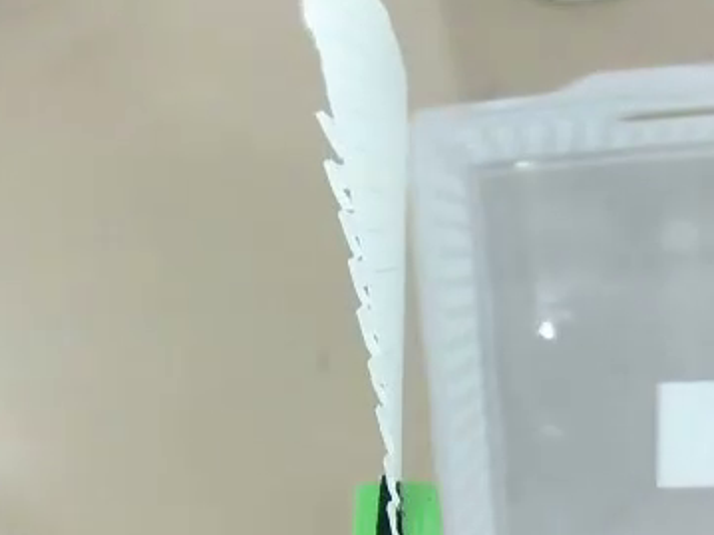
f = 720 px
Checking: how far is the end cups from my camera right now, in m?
end cups not visible
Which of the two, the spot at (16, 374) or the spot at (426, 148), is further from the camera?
the spot at (16, 374)
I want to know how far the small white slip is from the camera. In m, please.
approximately 0.298 m
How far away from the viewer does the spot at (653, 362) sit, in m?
approximately 0.305 m
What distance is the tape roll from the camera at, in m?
not visible
